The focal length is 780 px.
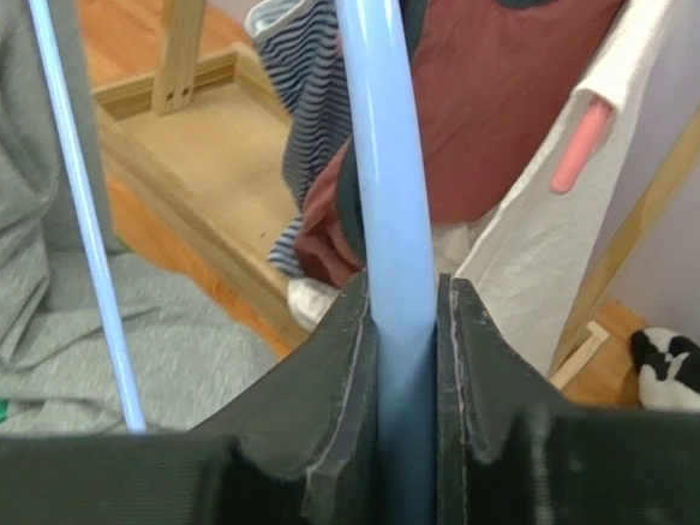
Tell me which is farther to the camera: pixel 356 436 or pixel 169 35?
pixel 169 35

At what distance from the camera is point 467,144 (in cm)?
60.5

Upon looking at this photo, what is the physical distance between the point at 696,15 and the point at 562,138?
410mm

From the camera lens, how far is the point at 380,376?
0.342 feet

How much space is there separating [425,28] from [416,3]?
0.091ft

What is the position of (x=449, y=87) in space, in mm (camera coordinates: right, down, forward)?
(69, -120, 518)

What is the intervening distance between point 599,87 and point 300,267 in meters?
0.427

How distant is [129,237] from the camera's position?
77.0 cm

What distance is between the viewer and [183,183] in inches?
32.96

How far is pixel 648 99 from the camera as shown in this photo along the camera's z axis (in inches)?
29.83

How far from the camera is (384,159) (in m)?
0.113

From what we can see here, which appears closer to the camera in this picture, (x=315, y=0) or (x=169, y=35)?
(x=315, y=0)

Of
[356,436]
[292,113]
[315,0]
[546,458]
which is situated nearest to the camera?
[546,458]

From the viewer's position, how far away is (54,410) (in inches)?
19.82

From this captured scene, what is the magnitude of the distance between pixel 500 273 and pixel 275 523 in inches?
18.31

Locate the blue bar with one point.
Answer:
(383, 129)

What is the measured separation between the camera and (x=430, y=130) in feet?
1.794

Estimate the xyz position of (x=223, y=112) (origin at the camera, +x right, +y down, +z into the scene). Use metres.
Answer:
(-0.150, -0.182, 0.934)
